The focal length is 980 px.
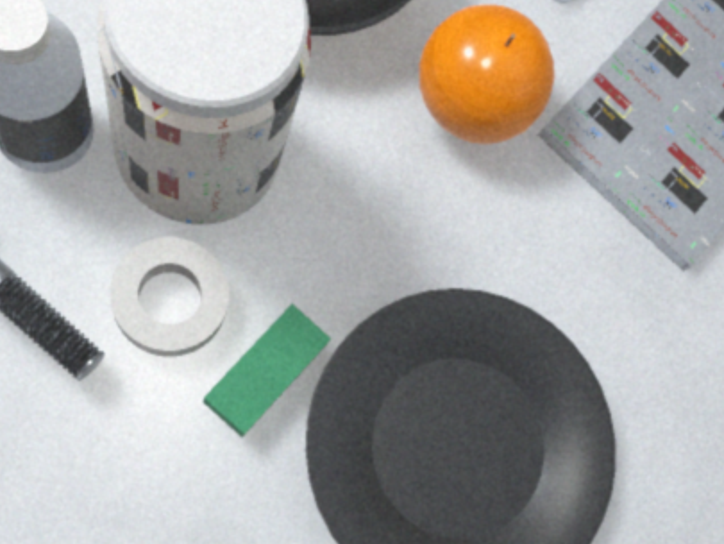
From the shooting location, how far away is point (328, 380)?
0.513 m

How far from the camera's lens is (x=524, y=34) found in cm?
52.7

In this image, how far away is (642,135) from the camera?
592 mm

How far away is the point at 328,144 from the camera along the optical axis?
1.850 feet

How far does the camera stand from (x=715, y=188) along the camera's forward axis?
59.2cm

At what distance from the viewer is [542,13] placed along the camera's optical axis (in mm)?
614

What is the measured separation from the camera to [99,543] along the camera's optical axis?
485 millimetres

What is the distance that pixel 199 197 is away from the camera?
19.30 inches

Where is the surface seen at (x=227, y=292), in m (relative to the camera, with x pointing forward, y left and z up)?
(0.511, 0.070, -0.011)

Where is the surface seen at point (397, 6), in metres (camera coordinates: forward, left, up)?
(0.546, -0.020, 0.145)

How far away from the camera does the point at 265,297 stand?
53.4cm
